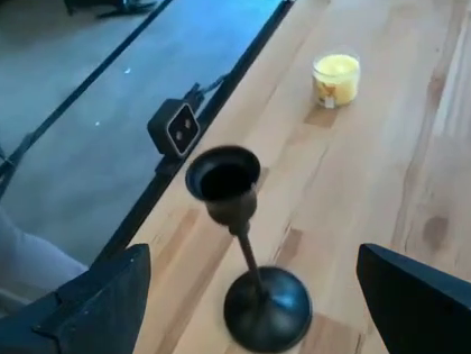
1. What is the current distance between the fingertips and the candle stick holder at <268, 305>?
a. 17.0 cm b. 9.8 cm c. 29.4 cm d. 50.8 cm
a
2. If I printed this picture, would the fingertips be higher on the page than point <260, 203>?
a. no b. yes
a
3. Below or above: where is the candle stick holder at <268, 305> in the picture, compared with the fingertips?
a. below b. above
a
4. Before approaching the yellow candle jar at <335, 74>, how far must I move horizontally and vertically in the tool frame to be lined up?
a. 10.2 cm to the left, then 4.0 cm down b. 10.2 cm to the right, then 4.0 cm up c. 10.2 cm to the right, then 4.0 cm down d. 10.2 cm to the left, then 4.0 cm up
b
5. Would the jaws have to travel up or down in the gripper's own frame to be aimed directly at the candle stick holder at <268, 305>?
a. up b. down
b
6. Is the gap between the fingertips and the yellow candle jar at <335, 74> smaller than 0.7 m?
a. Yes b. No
a
